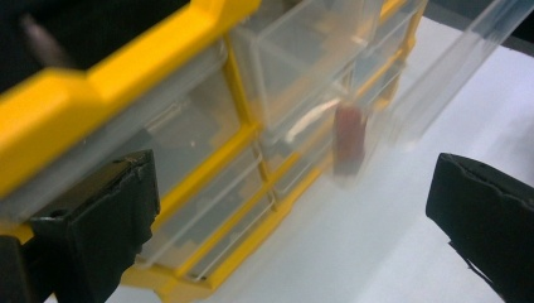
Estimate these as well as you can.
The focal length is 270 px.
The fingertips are twenty-seven centimetres off the work surface.
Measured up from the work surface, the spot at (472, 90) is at zero centimetres.
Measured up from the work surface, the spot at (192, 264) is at eleven centimetres.
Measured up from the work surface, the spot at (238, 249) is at three centimetres.
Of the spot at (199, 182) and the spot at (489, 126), the spot at (199, 182) is higher.
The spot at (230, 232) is eleven centimetres above the work surface.
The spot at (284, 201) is three centimetres above the work surface.
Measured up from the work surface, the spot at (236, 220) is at eleven centimetres.
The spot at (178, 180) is twenty-two centimetres above the work surface.
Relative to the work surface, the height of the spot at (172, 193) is twenty-one centimetres.
